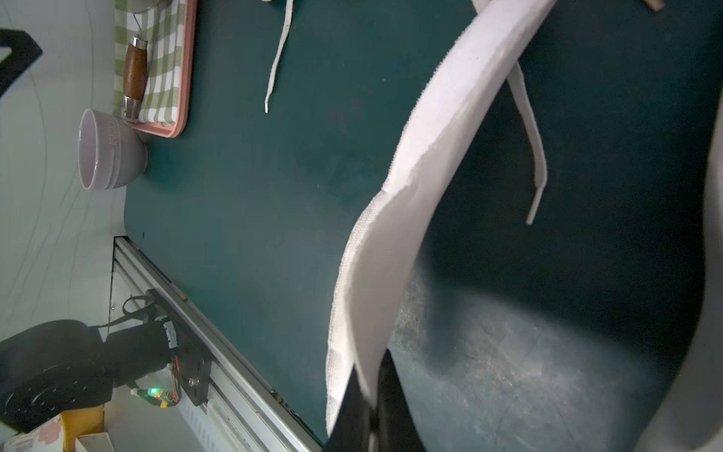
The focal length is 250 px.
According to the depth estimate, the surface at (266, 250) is 25.6 centimetres from the camera.
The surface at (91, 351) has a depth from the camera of 27.1 centimetres.
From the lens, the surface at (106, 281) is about 52.9 centimetres away.
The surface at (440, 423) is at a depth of 16.2 centimetres.
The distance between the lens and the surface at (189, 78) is 33.5 centimetres.
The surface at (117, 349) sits 29.2 centimetres from the camera.
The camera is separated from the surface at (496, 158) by 14.4 centimetres.
